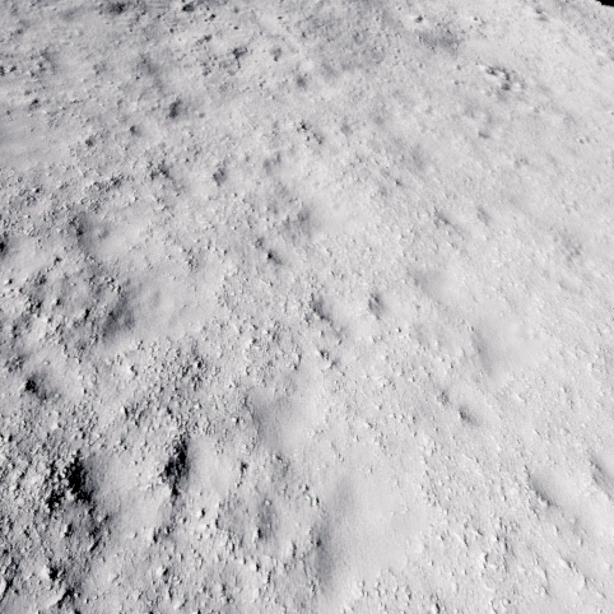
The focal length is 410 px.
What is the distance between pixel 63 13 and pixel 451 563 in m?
14.0

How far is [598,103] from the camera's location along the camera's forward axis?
15.2 m

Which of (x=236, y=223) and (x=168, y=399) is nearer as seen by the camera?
(x=168, y=399)

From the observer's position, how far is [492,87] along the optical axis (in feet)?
47.2

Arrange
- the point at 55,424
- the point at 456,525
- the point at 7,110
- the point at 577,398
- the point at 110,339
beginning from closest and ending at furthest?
1. the point at 55,424
2. the point at 456,525
3. the point at 110,339
4. the point at 577,398
5. the point at 7,110

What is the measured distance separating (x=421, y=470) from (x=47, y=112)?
9.19m

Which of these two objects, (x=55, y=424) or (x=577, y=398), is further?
(x=577, y=398)

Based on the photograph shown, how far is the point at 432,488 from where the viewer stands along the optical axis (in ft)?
17.6

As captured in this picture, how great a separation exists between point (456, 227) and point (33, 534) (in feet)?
29.1

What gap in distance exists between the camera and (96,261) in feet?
20.7

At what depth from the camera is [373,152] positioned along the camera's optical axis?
10.4m

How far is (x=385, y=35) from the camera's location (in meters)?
15.8

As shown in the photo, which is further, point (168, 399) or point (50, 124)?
point (50, 124)

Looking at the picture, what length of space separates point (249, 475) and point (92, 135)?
23.2 feet

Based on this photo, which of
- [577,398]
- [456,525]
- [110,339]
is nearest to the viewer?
[456,525]

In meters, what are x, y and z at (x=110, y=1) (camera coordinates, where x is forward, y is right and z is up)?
(11.47, -5.37, 8.28)

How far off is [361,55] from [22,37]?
9757mm

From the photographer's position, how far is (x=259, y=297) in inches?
266

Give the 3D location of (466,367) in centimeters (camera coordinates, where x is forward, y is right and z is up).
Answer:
(672, 265, -102)

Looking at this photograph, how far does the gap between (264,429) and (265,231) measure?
3.91m

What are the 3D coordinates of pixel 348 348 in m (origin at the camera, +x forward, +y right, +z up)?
(6.53, 0.66, -0.68)

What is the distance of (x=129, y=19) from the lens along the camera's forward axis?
11233mm

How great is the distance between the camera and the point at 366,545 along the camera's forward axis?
4.78 m
